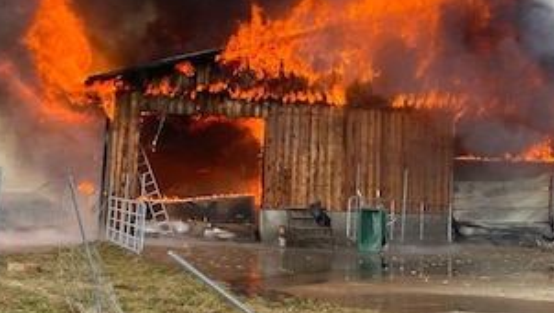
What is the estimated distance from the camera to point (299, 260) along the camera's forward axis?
15.8m

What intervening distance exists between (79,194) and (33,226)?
179 cm

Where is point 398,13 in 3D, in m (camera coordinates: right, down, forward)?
(4.20, -4.91, 21.10)

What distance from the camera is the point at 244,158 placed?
25.7m

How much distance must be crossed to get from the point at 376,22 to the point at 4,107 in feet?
45.5

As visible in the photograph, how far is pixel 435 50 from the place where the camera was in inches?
829

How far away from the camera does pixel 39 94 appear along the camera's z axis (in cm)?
2138

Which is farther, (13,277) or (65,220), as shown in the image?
(65,220)

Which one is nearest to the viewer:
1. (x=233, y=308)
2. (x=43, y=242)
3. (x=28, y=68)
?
(x=233, y=308)

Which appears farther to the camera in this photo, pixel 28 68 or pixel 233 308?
pixel 28 68

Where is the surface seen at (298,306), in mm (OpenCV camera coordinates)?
(327, 2288, 9313)

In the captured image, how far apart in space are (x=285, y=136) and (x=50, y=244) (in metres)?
8.59

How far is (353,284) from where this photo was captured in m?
11.8

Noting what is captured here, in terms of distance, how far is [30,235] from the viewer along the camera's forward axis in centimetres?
1870

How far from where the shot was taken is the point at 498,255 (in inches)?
718

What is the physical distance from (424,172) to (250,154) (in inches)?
290

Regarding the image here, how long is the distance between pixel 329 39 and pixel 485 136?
6.73 meters

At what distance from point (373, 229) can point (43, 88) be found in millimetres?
12031

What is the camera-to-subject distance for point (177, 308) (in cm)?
886

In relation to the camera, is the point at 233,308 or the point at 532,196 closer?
the point at 233,308

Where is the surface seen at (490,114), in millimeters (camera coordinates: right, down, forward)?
(7652, -1508, 21745)

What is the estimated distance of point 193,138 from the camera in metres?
25.8

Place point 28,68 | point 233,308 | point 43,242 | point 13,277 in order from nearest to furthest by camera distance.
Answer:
point 233,308 → point 13,277 → point 43,242 → point 28,68
